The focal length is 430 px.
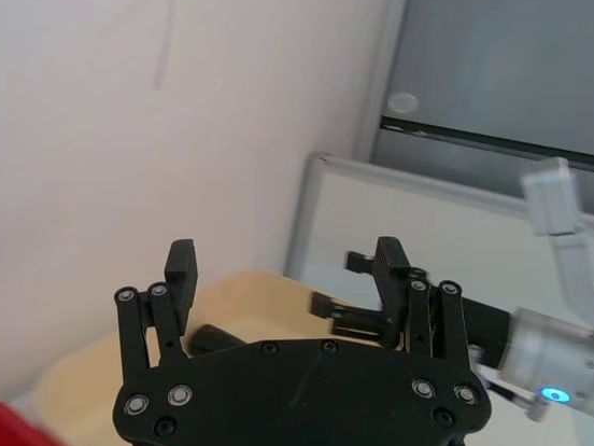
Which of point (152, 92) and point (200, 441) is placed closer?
point (200, 441)

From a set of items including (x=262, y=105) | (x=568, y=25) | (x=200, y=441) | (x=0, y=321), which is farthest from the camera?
(x=568, y=25)

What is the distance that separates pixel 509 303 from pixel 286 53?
1.767ft

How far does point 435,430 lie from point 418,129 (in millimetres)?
1093

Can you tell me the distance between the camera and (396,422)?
0.104m

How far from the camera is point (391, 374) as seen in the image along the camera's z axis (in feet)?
0.378

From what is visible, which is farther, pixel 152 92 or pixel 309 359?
pixel 152 92

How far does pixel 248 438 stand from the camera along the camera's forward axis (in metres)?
0.099

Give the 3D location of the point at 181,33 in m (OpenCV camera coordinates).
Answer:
(-0.121, -0.197, 0.432)

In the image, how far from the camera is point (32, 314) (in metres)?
0.391

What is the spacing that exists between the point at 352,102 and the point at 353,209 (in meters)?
0.279

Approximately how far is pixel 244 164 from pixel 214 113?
121 millimetres

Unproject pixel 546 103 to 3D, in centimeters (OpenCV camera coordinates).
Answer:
(59.7, -28.6, 102.2)

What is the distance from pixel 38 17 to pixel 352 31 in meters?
0.627

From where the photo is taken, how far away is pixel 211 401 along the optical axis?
107 mm

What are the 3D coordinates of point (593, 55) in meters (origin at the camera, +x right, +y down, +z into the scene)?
(0.679, -0.384, 0.976)

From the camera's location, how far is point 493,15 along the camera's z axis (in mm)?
1009

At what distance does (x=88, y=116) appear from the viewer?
1.224 ft

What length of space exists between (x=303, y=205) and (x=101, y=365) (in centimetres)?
51.2

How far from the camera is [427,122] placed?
109.2cm

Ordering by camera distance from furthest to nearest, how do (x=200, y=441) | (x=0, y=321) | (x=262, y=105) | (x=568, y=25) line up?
(x=568, y=25), (x=262, y=105), (x=0, y=321), (x=200, y=441)

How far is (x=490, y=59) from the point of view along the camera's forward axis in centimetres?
102.8
